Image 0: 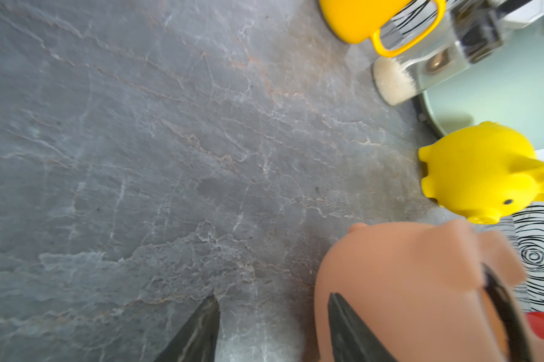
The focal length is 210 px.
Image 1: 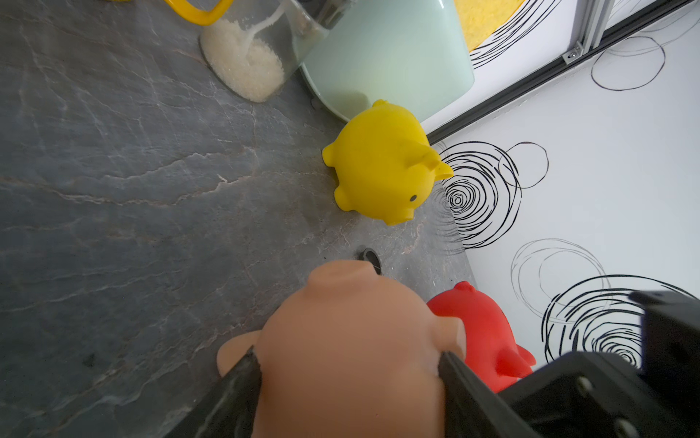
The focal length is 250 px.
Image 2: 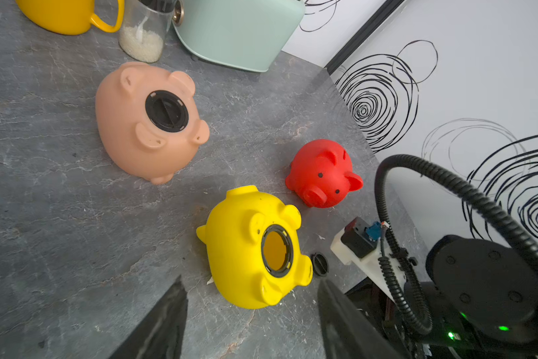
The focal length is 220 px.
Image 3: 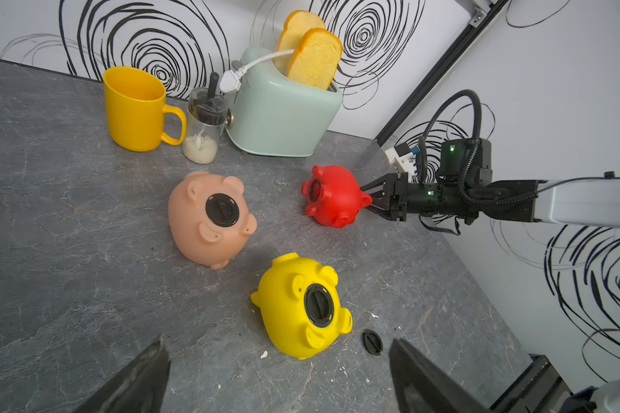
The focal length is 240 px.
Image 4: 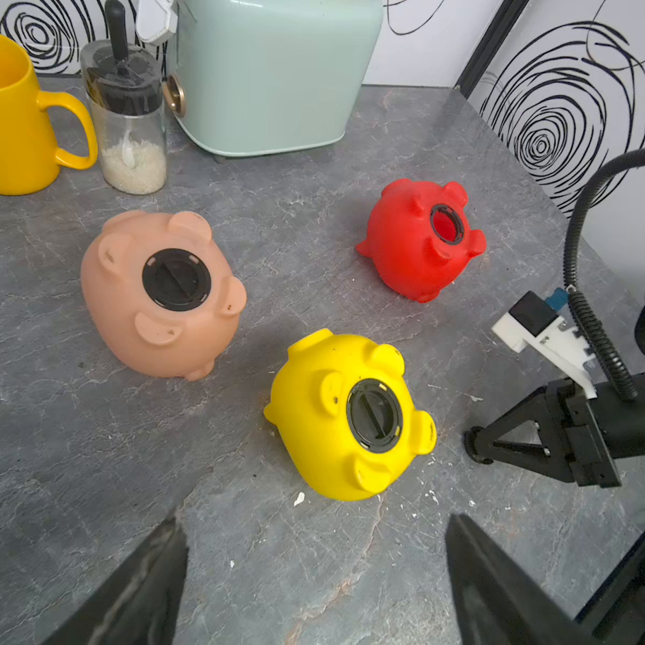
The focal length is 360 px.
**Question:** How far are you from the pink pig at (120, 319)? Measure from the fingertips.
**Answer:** 19.2 centimetres

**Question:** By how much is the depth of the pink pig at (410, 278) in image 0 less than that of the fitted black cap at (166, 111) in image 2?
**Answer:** 14.0 centimetres

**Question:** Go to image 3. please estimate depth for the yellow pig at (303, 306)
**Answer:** 26.8 centimetres

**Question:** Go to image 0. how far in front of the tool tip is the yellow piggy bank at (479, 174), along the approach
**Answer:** 15.4 centimetres

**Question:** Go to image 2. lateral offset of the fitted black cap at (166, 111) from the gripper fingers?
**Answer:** Left 8.6 centimetres

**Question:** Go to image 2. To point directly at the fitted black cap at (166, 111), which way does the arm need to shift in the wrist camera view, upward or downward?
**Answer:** Up

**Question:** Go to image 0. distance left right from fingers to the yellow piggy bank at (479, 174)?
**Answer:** Right 23.9 centimetres

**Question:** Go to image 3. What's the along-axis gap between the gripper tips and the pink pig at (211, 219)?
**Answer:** 19.0 centimetres

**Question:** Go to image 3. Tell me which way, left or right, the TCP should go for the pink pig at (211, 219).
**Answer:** Left

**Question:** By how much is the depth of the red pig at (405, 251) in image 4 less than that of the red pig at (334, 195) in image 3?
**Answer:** 7.8 centimetres

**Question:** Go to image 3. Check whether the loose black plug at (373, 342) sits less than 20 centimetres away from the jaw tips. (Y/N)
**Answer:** N

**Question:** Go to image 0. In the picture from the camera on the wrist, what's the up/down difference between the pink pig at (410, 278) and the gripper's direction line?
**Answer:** Up 1.6 centimetres

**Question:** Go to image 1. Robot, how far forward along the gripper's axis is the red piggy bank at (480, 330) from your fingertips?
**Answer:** 12.0 centimetres

